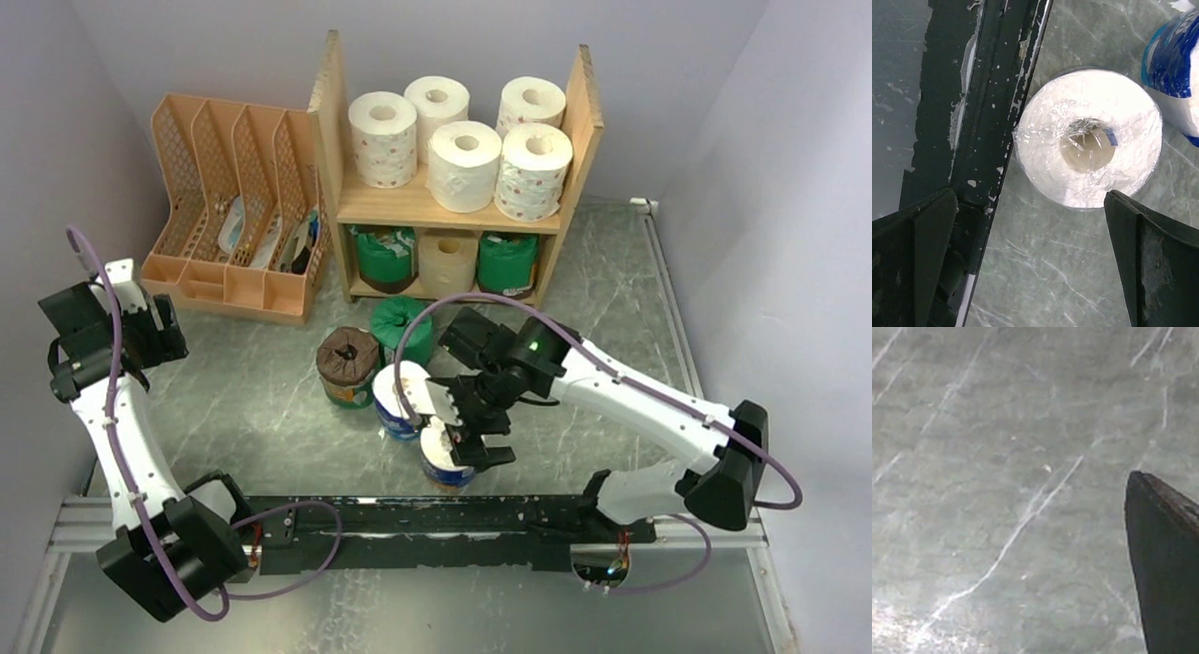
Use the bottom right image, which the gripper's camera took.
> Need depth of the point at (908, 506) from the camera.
32.2 cm
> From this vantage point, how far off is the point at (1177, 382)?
32.5 cm
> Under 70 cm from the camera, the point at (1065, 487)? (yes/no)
yes
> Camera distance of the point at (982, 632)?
33.5 cm
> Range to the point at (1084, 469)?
32.8 cm
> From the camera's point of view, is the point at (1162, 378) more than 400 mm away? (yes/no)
no
